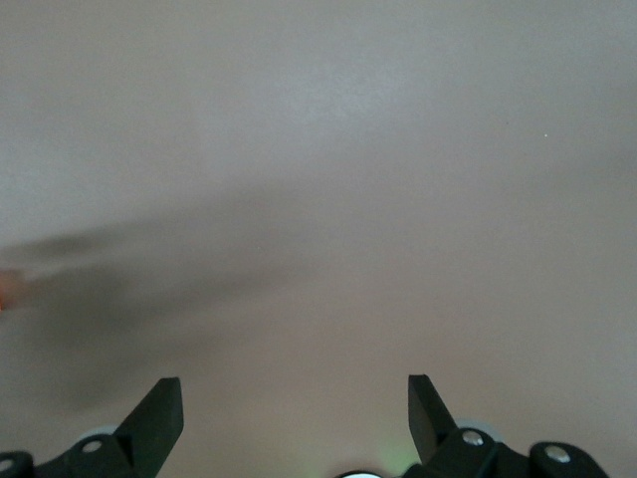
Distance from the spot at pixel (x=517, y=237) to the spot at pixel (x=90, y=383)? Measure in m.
Estimated: 0.72 m.
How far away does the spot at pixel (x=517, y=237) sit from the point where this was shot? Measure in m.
It's 0.61 m away.
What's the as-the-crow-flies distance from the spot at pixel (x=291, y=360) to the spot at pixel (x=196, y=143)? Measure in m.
Roughly 0.37 m in a straight line.
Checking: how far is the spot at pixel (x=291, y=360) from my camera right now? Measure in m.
Estimated at 0.63 m.
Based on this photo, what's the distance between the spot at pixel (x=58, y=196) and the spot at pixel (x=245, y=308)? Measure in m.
Somewhere around 0.31 m.
